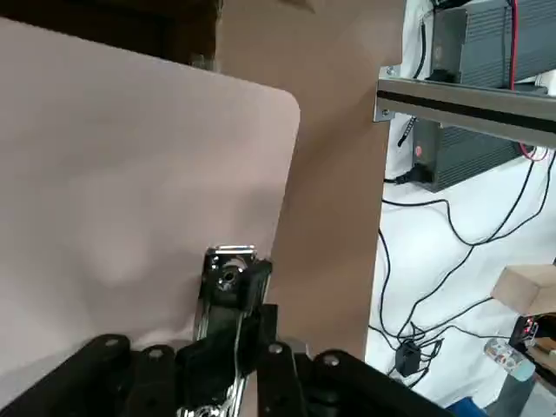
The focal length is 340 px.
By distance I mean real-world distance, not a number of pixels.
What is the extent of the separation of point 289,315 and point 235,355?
19.73 inches

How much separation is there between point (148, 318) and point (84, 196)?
0.174 feet

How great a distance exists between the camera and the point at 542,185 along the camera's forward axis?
2.582 feet

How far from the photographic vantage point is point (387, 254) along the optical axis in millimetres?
647

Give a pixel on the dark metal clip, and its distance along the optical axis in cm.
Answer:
(227, 279), 13.5 cm

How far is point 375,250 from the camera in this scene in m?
0.624

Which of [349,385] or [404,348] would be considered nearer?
[349,385]

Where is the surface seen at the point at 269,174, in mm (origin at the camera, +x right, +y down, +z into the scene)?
(-4, -17, 143)

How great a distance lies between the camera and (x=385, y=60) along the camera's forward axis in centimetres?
46.7

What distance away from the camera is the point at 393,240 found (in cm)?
63.7

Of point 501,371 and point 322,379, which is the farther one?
point 501,371

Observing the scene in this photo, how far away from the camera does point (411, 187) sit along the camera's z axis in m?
0.598

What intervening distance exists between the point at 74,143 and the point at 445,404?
131.4 centimetres

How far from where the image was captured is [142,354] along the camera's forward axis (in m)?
0.106

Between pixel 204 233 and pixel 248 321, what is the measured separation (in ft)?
0.128

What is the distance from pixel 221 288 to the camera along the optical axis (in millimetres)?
134

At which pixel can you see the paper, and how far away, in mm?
[129, 165], 109 mm

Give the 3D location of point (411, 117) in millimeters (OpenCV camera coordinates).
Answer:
(209, -151, 531)

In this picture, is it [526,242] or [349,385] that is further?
[526,242]
